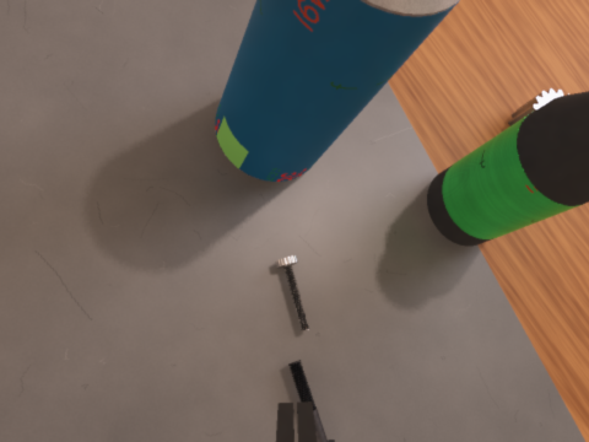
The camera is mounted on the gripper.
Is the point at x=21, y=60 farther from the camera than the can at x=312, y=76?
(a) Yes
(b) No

a

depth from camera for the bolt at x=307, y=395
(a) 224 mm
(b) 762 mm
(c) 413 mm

a

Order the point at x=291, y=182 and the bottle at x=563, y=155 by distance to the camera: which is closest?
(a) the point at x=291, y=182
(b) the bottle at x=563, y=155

b

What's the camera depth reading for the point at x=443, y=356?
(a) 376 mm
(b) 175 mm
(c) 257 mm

c

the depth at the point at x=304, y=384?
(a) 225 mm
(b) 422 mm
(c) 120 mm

a

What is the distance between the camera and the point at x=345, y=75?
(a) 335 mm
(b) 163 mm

b

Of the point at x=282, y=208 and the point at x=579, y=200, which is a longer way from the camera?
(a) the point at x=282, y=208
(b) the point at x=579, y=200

a

